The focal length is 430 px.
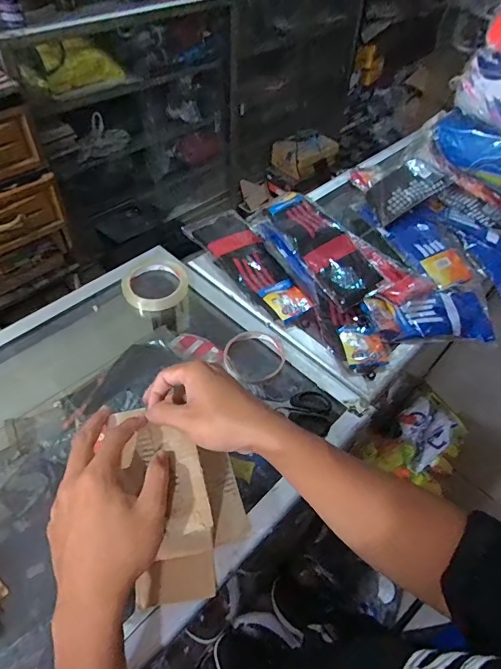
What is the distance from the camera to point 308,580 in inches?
40.50

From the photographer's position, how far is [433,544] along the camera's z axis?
386mm

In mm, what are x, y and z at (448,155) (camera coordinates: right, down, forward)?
(397, -356, 875)

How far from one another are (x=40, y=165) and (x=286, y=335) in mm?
1242

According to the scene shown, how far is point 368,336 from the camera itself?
643 mm

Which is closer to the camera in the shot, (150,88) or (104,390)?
(104,390)

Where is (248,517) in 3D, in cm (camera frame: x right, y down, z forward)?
(-0.2, 19.6, 45.1)

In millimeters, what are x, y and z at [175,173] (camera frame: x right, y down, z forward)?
(-375, -796, 2194)

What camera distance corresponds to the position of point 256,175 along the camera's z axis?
8.700 feet

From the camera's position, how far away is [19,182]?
144.7 cm

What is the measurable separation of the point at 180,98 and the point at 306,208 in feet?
5.01

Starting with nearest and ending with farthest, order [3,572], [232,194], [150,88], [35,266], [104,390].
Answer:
1. [3,572]
2. [104,390]
3. [35,266]
4. [150,88]
5. [232,194]

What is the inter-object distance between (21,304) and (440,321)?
154.1 cm

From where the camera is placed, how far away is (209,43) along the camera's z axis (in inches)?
74.38

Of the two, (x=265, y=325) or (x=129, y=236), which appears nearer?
(x=265, y=325)

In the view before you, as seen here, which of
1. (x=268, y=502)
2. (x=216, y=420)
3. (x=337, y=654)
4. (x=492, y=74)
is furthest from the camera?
(x=337, y=654)

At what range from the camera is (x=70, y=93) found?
1.60m

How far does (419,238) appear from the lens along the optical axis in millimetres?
778

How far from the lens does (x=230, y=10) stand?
1.85m

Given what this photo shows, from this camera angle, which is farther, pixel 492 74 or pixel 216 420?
pixel 492 74

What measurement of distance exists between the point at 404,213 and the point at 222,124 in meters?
1.68

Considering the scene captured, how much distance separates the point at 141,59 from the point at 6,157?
0.70 meters

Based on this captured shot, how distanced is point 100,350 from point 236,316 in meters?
1.50
